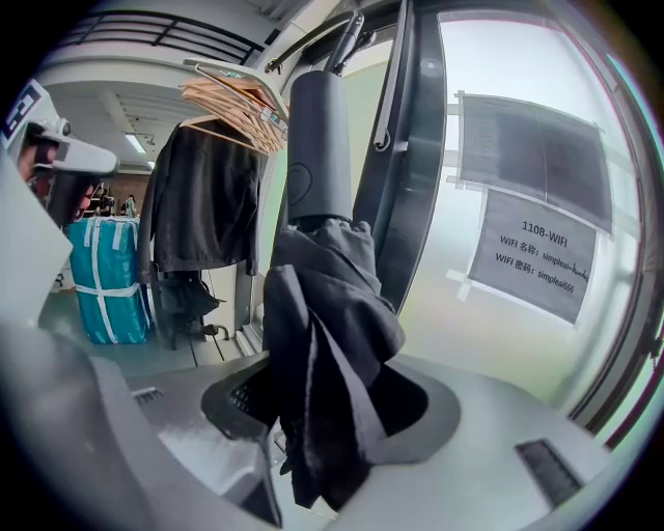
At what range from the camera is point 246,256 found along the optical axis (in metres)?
0.775

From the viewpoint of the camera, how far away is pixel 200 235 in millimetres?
540

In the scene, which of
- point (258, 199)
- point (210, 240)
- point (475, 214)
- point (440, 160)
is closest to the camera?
point (475, 214)

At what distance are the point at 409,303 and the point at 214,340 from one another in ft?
4.467

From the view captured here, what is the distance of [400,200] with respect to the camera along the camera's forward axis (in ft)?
1.178

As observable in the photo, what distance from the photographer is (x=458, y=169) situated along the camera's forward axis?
0.901ft

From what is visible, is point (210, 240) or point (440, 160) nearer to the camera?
point (440, 160)

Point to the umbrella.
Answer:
[324,310]

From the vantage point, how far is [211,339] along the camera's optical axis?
3.181 ft

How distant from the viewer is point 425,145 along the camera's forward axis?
30.6cm

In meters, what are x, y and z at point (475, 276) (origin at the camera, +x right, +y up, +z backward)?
(0.304, -0.016, -0.267)

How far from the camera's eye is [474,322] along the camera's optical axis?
0.265 meters

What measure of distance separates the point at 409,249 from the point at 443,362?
29.4 centimetres

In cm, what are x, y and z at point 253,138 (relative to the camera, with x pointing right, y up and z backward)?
(-32.7, 53.7, -49.5)

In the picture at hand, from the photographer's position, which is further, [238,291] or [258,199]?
[238,291]

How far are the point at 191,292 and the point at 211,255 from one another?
0.384 m

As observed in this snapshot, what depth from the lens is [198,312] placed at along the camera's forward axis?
0.813 meters

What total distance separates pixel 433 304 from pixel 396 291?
0.302ft
